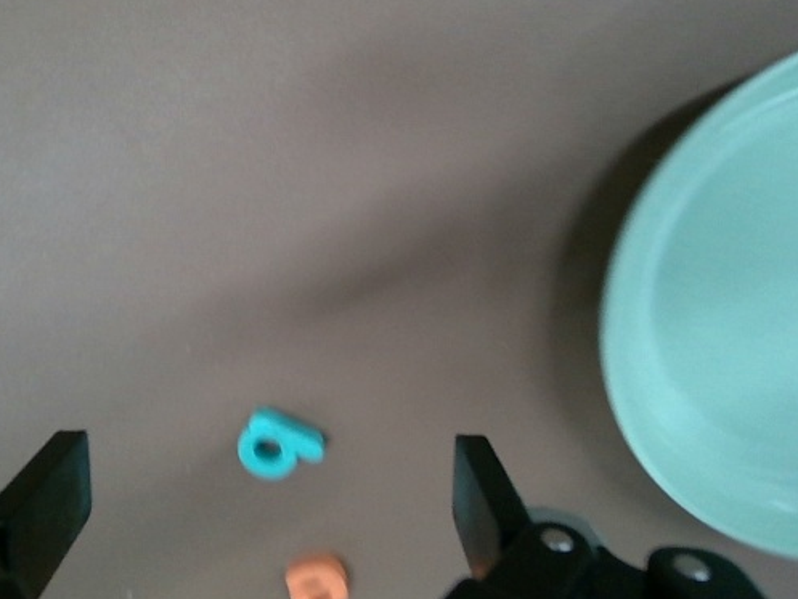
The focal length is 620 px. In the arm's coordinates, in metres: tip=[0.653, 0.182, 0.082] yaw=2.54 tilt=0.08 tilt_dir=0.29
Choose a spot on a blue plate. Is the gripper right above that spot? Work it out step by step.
Blue plate: pixel (716, 296)
Where the gripper would land: (299, 335)
Error right in the picture ≈ 0.160 m
Error up in the picture ≈ 0.016 m
Picture right, in the arm's axes = (cos(yaw), sin(yaw)) = (cos(2.54), sin(2.54)) = (-0.824, 0.566)
Picture up, in the arm's axes = (-sin(yaw), cos(yaw)) = (-0.566, -0.824)
Move = error right × picture right + error up × picture up = 0.160 × (-0.824, 0.566) + 0.016 × (-0.566, -0.824) = (-0.141, 0.077) m
Goal = tip + move = (0.653, 0.182) + (-0.141, 0.077) = (0.512, 0.259) m
Length of the move = √((-0.141)² + 0.077²) = 0.161 m
Lined up (within 0.02 m)? 0.161 ≥ 0.02, so no
